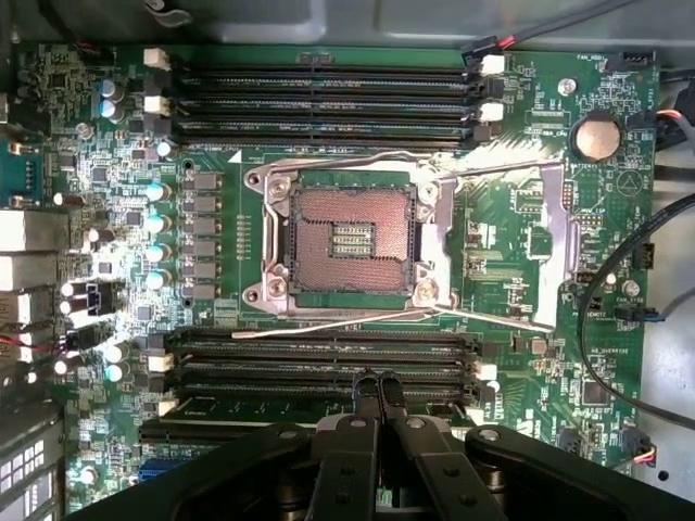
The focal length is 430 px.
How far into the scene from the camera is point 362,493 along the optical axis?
7.5 cm

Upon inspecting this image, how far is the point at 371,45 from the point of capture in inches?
7.83

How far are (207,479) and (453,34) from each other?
0.19 m

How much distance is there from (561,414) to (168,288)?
0.20m

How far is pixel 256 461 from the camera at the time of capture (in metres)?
0.09

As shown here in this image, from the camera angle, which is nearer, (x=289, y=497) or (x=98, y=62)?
(x=289, y=497)

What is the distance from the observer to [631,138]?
202 millimetres

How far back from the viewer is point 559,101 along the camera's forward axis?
20.1cm

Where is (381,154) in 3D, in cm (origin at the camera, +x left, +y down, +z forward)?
(-1.7, -5.2, 20.1)

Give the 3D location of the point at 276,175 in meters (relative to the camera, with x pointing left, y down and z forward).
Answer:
(0.033, -0.042, 0.200)

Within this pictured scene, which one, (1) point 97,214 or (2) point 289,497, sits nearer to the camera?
(2) point 289,497

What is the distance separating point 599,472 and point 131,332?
0.660 ft

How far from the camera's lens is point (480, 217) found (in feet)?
0.67

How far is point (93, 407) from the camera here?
0.698 ft

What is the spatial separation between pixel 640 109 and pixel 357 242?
14.8cm

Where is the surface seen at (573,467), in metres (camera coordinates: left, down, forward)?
(-0.046, 0.041, 0.085)

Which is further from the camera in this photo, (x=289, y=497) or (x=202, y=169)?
(x=202, y=169)

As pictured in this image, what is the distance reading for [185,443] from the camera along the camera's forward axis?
0.673ft

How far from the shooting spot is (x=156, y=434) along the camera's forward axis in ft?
0.66

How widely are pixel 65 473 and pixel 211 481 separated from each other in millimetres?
191

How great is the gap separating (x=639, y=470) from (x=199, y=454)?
221mm
